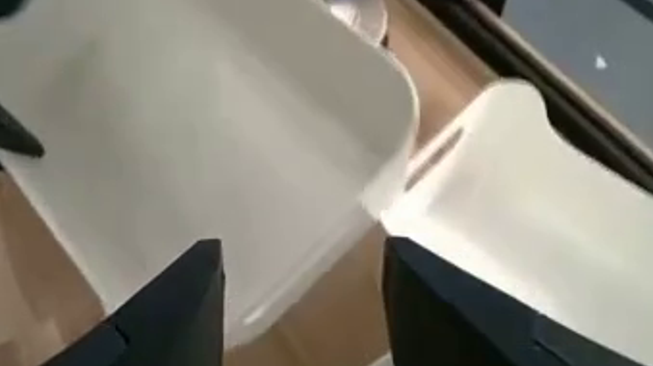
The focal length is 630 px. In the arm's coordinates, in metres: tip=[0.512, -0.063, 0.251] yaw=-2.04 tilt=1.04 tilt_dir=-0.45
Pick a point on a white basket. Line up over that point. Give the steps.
White basket: at (210, 39)
Spot straight below the gripper: below the picture
Offset right in the picture ~ -0.029 m
Offset up in the picture ~ 0.156 m
Picture right, in the arm's axes = (cos(yaw), sin(yaw)) = (cos(-2.04), sin(-2.04)) = (-0.452, -0.892)
Picture up, in the arm's axes = (-sin(yaw), cos(yaw)) = (0.892, -0.452)
Move = offset right * picture right + offset up * picture up = -0.029 * (-0.452, -0.892) + 0.156 * (0.892, -0.452) = (0.152, -0.045) m
New position = tip + move = (0.512, -0.063) + (0.152, -0.045) = (0.664, -0.108) m
Length of the move = sqrt(0.152**2 + (-0.045)**2) = 0.159 m
Already lined up (within 0.02 m)? 0.159 >= 0.02, so no
